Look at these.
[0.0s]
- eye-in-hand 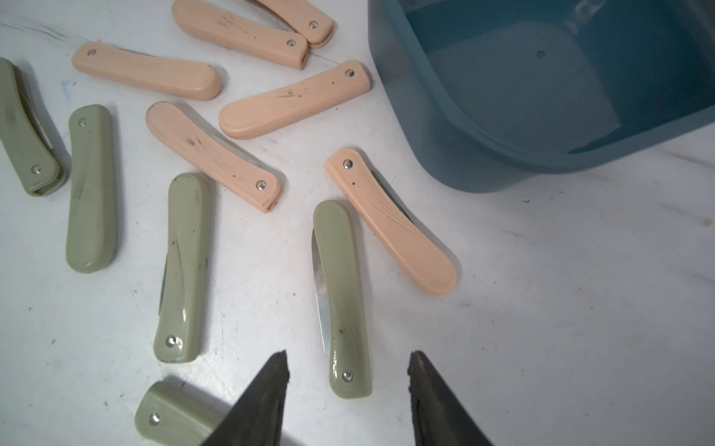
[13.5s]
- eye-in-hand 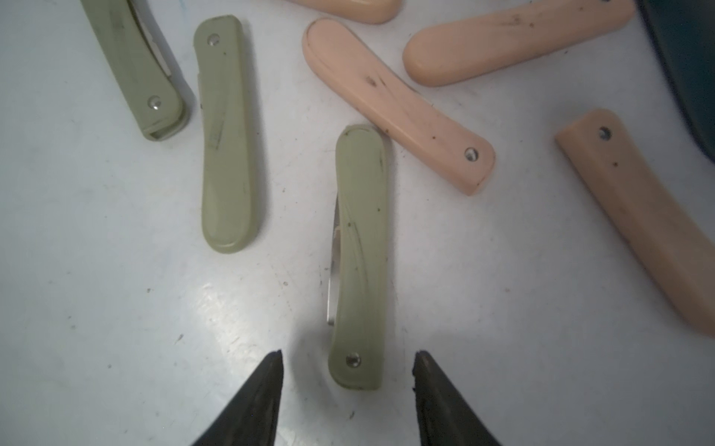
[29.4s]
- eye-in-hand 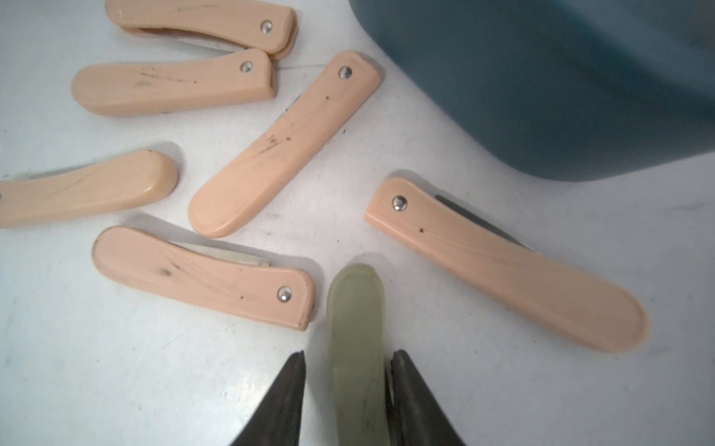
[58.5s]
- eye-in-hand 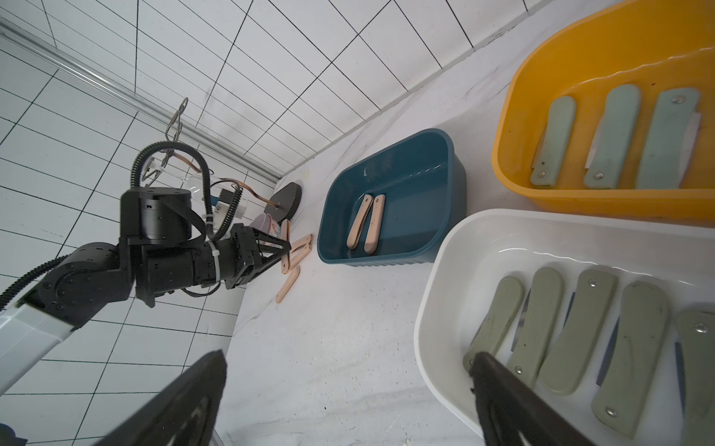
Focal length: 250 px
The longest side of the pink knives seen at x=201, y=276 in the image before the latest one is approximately 10 cm.
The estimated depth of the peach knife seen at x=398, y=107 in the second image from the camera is 11 cm.
